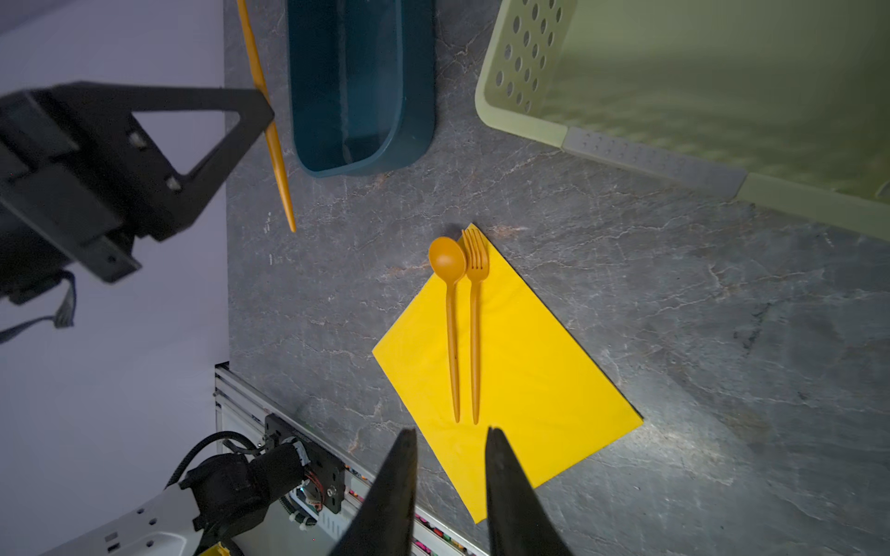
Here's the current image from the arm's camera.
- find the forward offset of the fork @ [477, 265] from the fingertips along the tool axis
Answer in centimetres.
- ~20.2 centimetres
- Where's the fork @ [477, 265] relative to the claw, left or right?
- right
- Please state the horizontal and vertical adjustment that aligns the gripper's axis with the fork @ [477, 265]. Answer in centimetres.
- right by 2.9 centimetres / down by 4.3 centimetres
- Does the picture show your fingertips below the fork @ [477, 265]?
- yes
